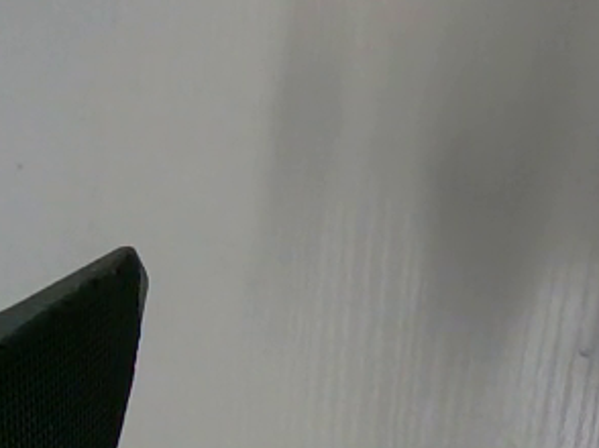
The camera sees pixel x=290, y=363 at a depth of 10.8 in.
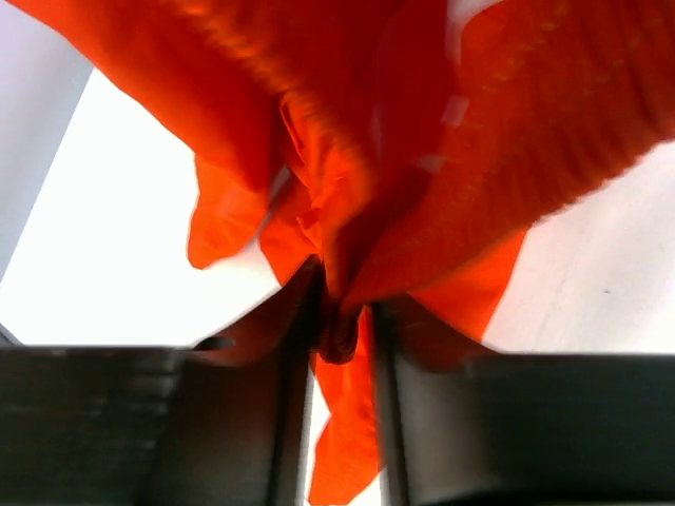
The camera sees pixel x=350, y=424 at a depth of 9.7 in.
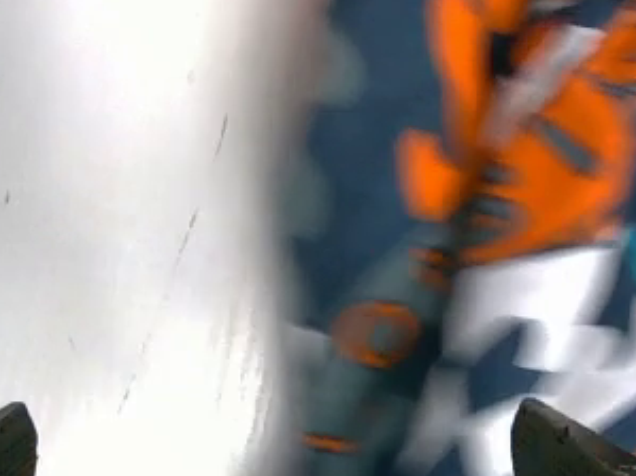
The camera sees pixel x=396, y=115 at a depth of 7.9 in.
